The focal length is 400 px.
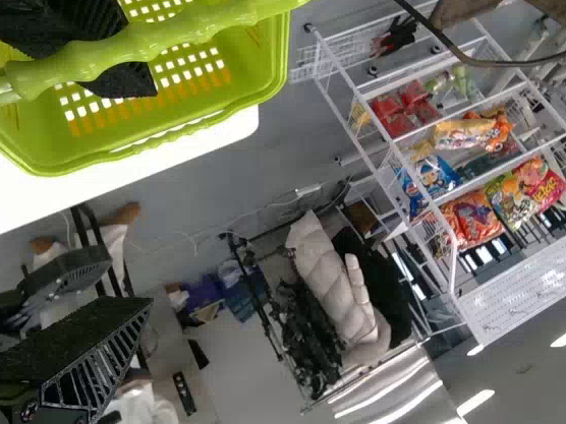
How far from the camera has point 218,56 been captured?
419 mm

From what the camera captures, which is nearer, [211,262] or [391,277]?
[391,277]

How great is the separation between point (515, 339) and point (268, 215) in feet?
18.50

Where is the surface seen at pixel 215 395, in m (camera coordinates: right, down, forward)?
(-0.771, 2.098, 4.668)

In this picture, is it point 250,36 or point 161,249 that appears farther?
point 161,249

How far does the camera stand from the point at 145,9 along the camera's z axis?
42.5cm

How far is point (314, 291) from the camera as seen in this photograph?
11.187 ft

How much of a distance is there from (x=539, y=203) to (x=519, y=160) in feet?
1.01

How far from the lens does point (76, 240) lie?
2263mm

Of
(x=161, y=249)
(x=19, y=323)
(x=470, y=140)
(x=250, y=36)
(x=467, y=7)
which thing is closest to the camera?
(x=250, y=36)

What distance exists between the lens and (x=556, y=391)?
13.859ft

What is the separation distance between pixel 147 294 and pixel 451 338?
6.87m

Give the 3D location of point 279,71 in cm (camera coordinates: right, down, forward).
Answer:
(-0.3, -13.9, 38.9)

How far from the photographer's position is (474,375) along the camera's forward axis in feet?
20.17

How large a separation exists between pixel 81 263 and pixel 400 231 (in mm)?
2495

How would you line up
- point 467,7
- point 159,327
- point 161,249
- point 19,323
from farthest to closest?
point 159,327 > point 161,249 > point 467,7 > point 19,323

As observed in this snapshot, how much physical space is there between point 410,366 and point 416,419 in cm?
43.8

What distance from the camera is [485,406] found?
490.2 centimetres

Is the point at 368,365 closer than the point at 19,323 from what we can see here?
No

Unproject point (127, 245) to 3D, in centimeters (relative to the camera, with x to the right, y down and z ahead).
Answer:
(-107.9, 23.3, 282.5)

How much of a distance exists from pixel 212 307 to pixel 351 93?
2.89m

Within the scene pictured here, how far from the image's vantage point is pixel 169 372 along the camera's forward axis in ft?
11.63

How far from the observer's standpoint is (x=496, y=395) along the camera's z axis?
16.570 feet
